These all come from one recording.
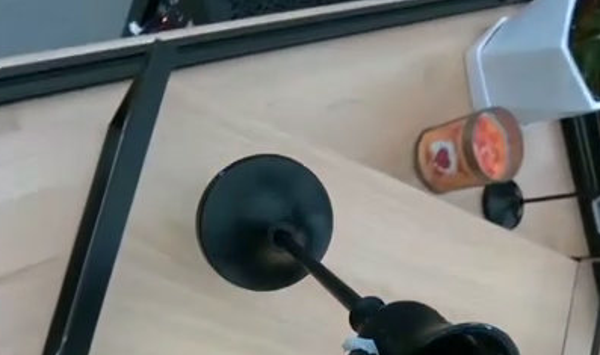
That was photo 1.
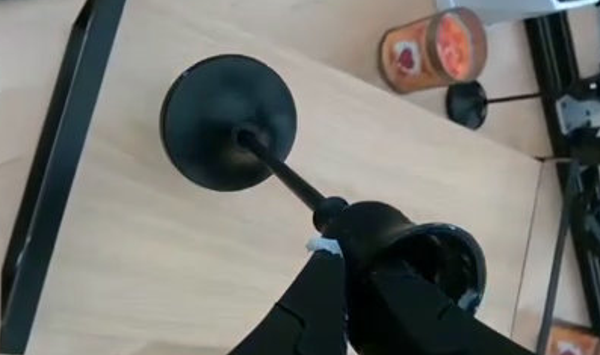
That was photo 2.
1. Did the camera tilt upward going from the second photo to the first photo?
yes
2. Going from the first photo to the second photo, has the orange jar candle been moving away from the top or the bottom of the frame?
the bottom
